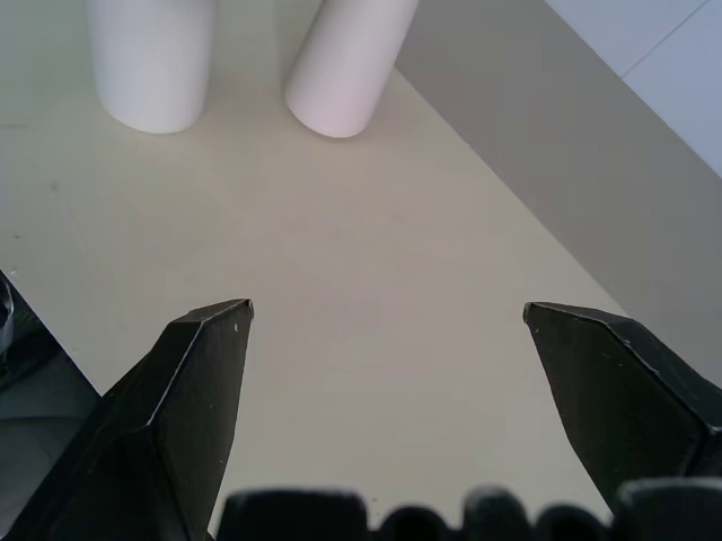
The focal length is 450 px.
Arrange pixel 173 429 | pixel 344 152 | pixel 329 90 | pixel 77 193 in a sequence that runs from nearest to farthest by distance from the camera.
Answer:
pixel 173 429 < pixel 77 193 < pixel 329 90 < pixel 344 152

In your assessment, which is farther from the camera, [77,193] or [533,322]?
[77,193]

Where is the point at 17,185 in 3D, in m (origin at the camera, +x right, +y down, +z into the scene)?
(-0.218, -0.054, 0.284)

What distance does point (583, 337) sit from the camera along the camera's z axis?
81 mm

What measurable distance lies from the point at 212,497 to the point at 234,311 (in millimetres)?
34

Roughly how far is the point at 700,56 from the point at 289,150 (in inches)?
23.52

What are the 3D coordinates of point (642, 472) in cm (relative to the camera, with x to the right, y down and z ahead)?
(4.4, 3.2, 6.8)

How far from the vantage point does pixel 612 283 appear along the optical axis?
1.661 feet

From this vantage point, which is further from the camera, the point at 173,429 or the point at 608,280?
the point at 608,280

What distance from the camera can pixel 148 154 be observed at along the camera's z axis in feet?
1.090

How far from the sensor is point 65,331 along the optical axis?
0.258m

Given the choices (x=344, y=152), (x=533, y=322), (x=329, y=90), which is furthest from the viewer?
(x=344, y=152)

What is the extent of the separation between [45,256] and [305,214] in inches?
7.16

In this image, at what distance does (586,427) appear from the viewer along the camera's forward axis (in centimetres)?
8.2

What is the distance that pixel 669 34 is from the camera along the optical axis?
0.612 metres

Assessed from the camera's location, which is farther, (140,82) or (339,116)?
(339,116)

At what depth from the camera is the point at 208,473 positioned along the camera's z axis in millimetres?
75

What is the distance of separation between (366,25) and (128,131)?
193 mm

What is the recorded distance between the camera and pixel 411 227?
412 millimetres

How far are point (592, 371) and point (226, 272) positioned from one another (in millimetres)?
272

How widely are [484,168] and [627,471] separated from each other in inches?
18.43

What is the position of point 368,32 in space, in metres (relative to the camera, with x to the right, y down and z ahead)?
(0.009, -0.172, 0.320)

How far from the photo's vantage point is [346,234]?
0.377 meters
